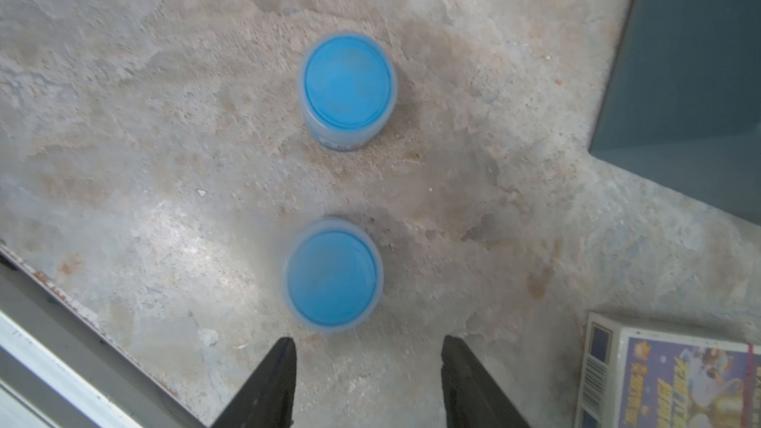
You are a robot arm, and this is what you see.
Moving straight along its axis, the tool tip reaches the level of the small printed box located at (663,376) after 18 mm.
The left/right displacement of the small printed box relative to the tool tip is 131 mm right.
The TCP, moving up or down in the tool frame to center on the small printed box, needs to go 42 mm down.
